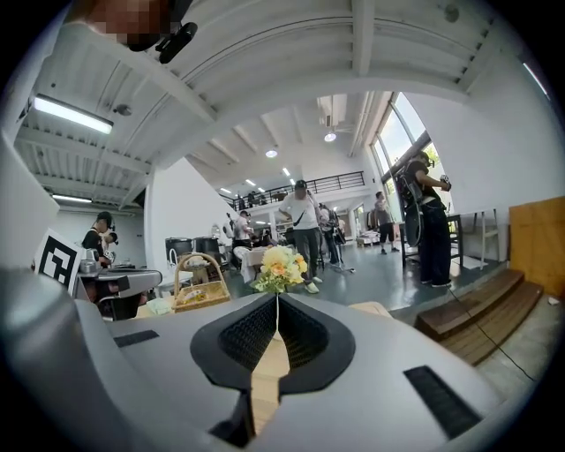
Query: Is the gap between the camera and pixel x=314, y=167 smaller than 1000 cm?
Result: yes
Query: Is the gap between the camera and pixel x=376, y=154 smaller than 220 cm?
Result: no
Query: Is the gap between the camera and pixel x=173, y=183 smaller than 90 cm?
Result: no
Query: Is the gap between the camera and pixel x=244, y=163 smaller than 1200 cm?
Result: yes
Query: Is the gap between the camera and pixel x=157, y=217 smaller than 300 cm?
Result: yes
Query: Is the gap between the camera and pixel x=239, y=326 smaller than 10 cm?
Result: yes
